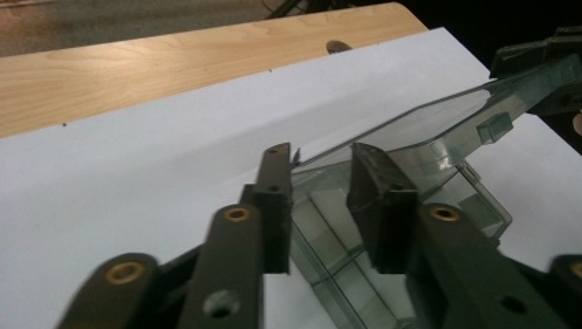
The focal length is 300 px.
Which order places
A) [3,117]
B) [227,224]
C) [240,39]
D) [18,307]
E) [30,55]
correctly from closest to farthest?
1. [227,224]
2. [18,307]
3. [3,117]
4. [30,55]
5. [240,39]

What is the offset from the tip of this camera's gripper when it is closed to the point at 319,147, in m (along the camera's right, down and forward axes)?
(0.018, -0.020, 0.190)

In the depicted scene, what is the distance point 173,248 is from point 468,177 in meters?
0.28

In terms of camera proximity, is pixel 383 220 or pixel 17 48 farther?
pixel 17 48

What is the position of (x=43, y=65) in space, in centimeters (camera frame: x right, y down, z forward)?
(-23.0, -9.3, 27.4)

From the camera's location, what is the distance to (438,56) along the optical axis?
1.564 feet

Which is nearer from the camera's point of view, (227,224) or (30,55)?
(227,224)

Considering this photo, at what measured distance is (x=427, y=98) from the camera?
16.07 inches

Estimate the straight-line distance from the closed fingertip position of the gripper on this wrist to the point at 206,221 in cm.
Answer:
14.5

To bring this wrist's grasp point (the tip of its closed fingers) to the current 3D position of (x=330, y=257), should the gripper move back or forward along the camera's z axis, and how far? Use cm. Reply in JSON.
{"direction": "forward", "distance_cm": 13.5}

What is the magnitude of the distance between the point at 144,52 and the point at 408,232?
33.7 centimetres

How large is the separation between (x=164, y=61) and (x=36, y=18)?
1223 millimetres

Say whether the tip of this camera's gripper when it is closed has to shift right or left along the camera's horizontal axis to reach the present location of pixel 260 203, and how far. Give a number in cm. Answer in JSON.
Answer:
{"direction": "left", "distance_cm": 1.8}

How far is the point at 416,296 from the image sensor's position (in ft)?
0.24

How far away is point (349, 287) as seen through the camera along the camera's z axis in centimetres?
23.7

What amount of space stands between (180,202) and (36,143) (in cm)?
11.2

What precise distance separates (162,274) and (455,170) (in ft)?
1.00

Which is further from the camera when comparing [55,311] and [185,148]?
[185,148]

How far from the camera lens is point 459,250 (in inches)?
2.40

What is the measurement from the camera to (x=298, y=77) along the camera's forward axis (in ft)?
1.14

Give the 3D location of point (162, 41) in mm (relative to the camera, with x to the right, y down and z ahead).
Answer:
(-146, -140, 336)

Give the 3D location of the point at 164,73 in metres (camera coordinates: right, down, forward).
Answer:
(-0.135, -0.097, 0.315)

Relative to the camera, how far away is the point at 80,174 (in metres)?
0.22

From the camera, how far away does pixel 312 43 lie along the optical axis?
42.6 cm

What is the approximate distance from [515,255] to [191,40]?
17.05 inches

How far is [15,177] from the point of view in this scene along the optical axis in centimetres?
20.2

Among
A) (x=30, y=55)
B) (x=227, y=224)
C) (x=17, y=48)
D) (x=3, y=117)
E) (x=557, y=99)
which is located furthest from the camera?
(x=17, y=48)
